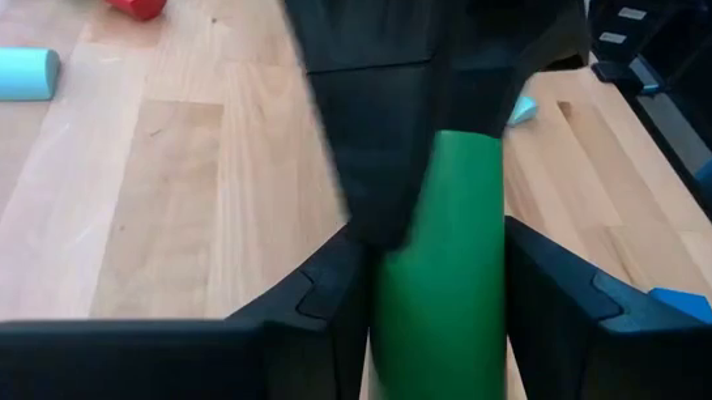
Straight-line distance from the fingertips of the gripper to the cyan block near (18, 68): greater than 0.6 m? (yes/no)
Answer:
no
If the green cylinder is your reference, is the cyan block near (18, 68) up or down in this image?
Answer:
up
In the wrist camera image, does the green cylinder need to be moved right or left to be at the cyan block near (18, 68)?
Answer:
left
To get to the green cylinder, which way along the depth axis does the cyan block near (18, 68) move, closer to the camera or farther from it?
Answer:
closer
